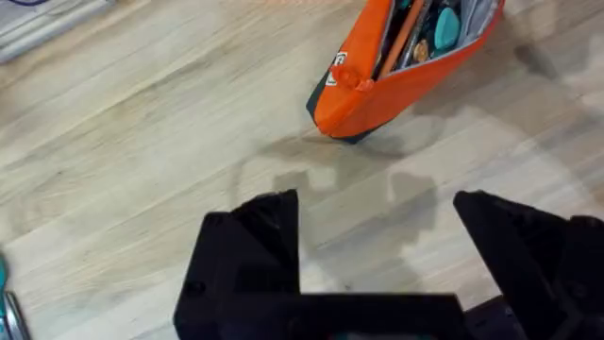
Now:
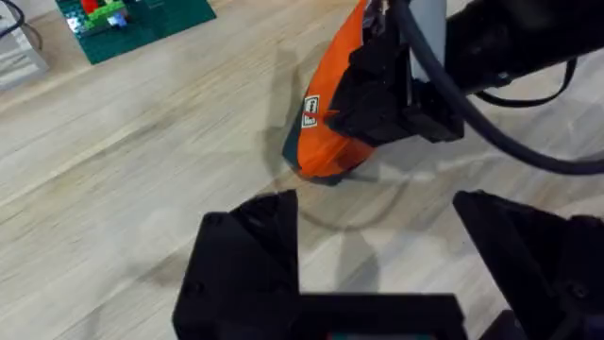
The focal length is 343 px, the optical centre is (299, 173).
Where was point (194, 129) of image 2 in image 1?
[231, 71]
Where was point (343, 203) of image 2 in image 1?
[359, 162]
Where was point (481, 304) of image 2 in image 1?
[478, 283]
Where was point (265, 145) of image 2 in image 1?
[294, 94]
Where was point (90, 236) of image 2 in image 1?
[143, 155]
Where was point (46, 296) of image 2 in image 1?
[113, 194]
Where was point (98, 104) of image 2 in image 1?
[153, 38]
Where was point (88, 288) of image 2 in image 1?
[140, 195]
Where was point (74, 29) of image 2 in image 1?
out of view
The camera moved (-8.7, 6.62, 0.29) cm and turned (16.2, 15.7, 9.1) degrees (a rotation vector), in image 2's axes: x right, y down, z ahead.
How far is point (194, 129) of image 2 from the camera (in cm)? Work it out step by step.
In image 1: (231, 71)
Lens distortion: small
Without the rotation = (231, 71) rotated by (-16.2, -15.7, -9.1) degrees = (121, 186)
Disparity in x = 121 - 194 = -73 px
Pixels from centre = 121 - 299 = -178 px
Depth = (focal length · move right - pixels from centre · move ahead) / disparity = (343 · (-8.7) - (-178) · 0.29) / (-73) = (-2984.1 - (-51.62)) / (-73) = -2932.48 / (-73) = 40.2 cm
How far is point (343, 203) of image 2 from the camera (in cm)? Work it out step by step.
In image 1: (359, 162)
Lens distortion: small
Without the rotation = (359, 162) rotated by (-16.2, -15.7, -9.1) degrees = (270, 259)
Disparity in x = 270 - 343 = -73 px
Pixels from centre = 270 - 299 = -29 px
Depth = (focal length · move right - pixels from centre · move ahead) / disparity = (343 · (-8.7) - (-29) · 0.29) / (-73) = (-2984.1 - (-8.41)) / (-73) = -2975.69 / (-73) = 40.8 cm
